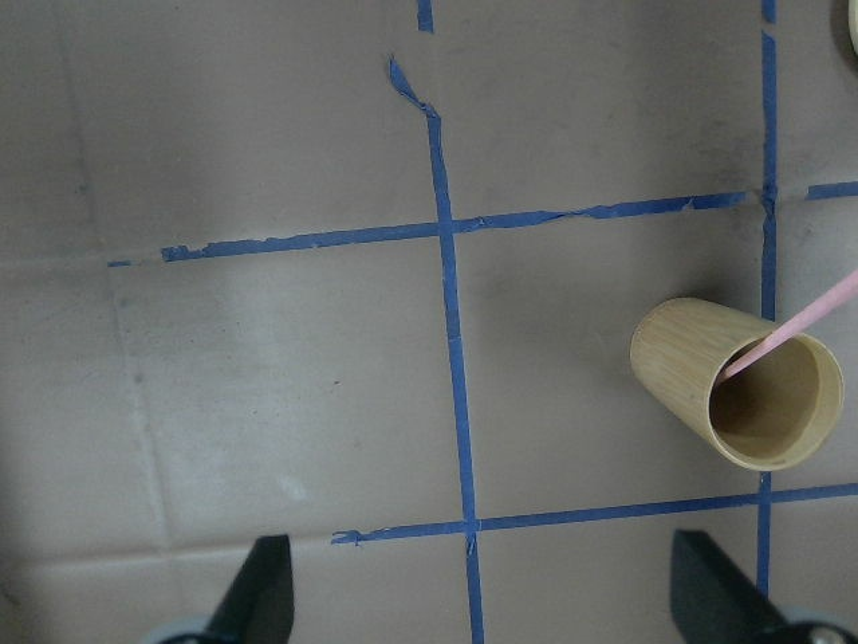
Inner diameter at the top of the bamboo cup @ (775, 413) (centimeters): 7.5cm
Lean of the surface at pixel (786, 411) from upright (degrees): 5 deg
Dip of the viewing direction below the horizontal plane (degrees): 79 deg
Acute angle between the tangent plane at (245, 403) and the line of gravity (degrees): 90 deg
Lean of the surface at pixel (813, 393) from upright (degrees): 11 deg
